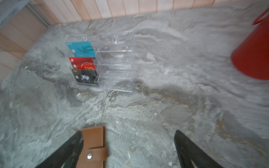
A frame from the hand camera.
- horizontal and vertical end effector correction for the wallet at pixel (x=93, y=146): 7.5 centimetres left, 12.4 centimetres down
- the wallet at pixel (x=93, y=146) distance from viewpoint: 20.7 centimetres
